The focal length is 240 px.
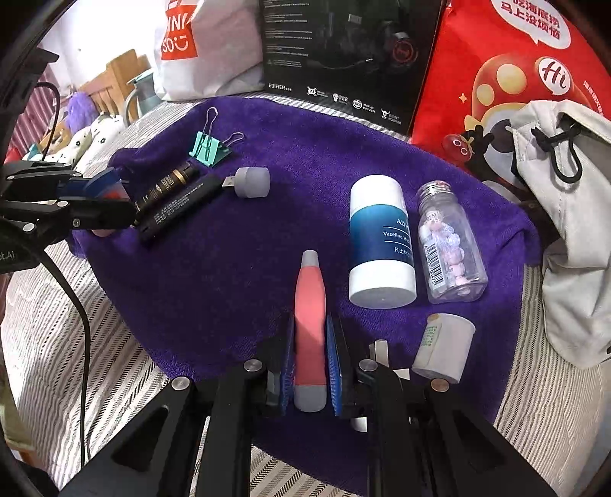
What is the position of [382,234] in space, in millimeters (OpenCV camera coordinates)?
(36, -13, 114)

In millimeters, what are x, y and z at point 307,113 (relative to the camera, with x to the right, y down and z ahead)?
(-2, -129, 179)

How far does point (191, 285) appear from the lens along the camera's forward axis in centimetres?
13.9

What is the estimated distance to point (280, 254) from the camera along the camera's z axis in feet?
0.49

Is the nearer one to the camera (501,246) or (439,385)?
(439,385)

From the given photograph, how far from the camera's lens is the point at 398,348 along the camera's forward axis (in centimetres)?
12.0

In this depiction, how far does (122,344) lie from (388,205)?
0.20 meters

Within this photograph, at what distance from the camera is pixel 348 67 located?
191 mm

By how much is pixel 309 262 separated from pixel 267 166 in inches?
4.07

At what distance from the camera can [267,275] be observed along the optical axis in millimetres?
142

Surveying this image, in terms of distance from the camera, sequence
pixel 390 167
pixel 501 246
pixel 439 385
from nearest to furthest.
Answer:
1. pixel 439 385
2. pixel 501 246
3. pixel 390 167

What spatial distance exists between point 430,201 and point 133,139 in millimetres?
403

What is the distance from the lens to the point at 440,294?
11.9cm

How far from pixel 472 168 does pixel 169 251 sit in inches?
11.17

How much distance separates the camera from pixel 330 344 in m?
0.10

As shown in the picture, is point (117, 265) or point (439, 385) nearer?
point (439, 385)

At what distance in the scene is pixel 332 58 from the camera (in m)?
0.19
